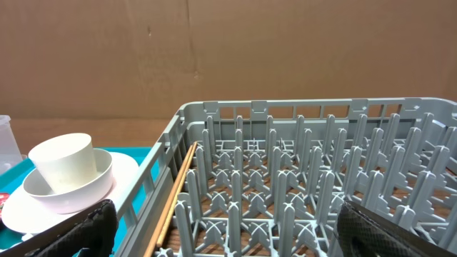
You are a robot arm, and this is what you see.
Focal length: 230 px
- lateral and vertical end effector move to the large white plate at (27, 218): Left by 27.6 cm, then down by 17.5 cm
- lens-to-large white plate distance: 31.8 cm
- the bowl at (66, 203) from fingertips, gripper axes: Left by 22.0 cm, then down by 15.2 cm, then forward by 16.8 cm
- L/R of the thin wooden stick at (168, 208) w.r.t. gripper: Left
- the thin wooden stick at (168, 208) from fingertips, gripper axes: Left by 7.8 cm, then down by 15.5 cm, then forward by 16.4 cm
